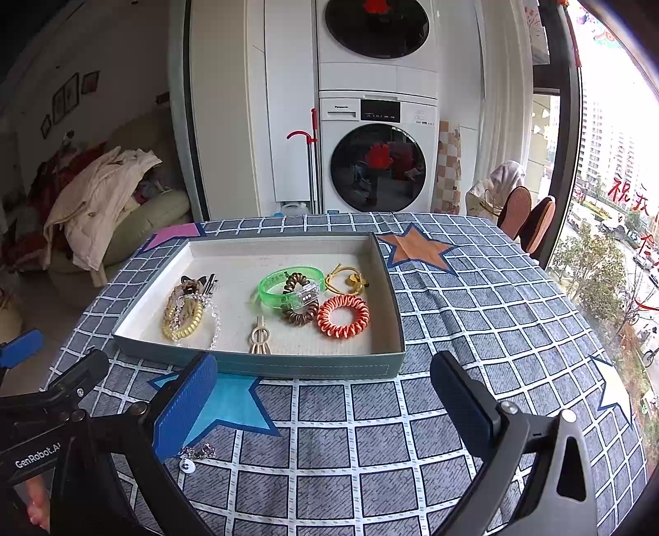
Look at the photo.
### What is the distance between the camera and the tray near (264, 365)? Tell me briefly.
The depth is 0.195 m.

### Which of these is closer to the viewer: the silver earring near (194, 456) or pixel (311, 351)? Tell me briefly.
The nearer one is the silver earring near (194, 456).

### How far back from the lens is pixel (442, 331)? Tell me briefly.
The depth is 0.243 m.

### I'd like the distance from the camera to pixel (309, 218). Tell me briefly.
About 0.479 m.

### What distance separates pixel (402, 285) from the camera? Tell me briefly.
It's about 0.307 m away.

### Determine the distance from pixel (442, 331) to the silver earring near (194, 456). Tell me briefly.
Close to 0.261 m.

